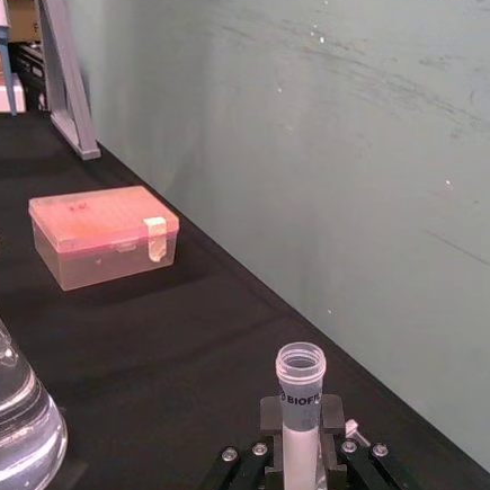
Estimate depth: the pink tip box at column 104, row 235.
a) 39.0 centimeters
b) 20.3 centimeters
a

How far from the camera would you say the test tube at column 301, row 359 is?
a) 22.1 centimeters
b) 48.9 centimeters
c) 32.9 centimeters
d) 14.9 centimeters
d

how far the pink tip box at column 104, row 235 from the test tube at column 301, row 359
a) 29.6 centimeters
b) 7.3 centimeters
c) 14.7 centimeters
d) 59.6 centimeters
a

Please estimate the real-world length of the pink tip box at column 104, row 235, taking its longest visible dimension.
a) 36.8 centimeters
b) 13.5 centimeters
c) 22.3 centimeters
b

